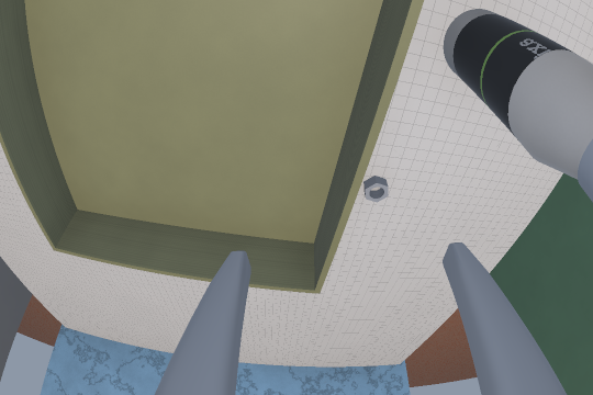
[request] How far is the tray at x=192, y=124 from the end effector fingertips? A rough figure will do.
[reply] 5 in.
[request] fingertips to the nut at x=377, y=193, forward component along the gripper's axis only? A rough figure will do.
[reply] 4 in.
[request] Say which of the spot at pixel x=146, y=179 and the bottle at x=555, y=106 is closer to the gripper's fingertips.
[reply] The bottle at x=555, y=106.
[request] Is the target, the spot at pixel x=87, y=46, left or right of where the fingers are?
[reply] Left.
[request] Is the target, the nut at x=377, y=193, left or right of where the fingers are?
[reply] Right.
[request] How far do I need to slide sideways to line up with the spot at pixel x=456, y=161? A rough figure will do.
[reply] Right: 3 in.
